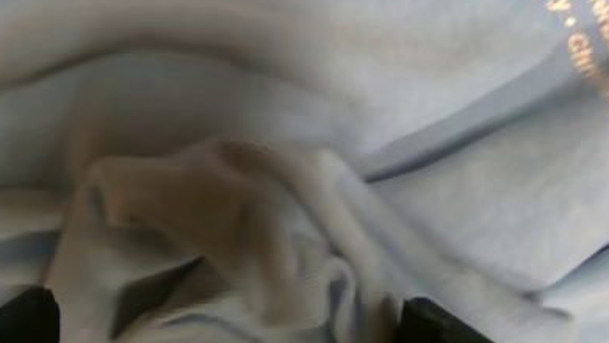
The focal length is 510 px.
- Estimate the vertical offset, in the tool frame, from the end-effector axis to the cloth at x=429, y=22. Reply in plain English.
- For the arm to point straight at the cloth at x=429, y=22, its up/down shift in the tool frame is 4.1 cm up.
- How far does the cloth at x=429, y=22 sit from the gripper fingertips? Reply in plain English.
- Measured from the fingertips, the cloth at x=429, y=22 is 8.9 cm away.
